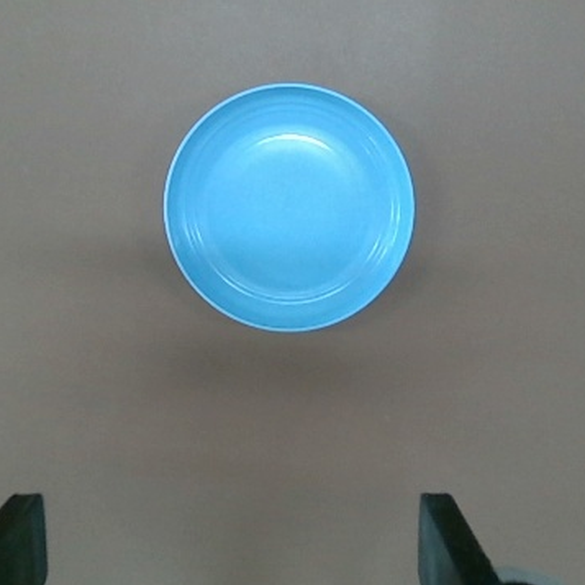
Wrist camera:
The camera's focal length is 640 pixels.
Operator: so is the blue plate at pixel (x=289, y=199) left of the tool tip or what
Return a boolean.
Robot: False
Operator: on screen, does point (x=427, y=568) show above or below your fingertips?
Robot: In the photo, point (x=427, y=568) is below the fingertips.
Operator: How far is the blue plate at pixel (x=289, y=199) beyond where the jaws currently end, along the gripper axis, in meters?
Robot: 0.36 m more.
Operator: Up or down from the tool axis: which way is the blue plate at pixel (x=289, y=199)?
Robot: The gripper should go up.
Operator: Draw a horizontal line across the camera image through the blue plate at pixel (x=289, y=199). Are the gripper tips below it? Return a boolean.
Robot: True.
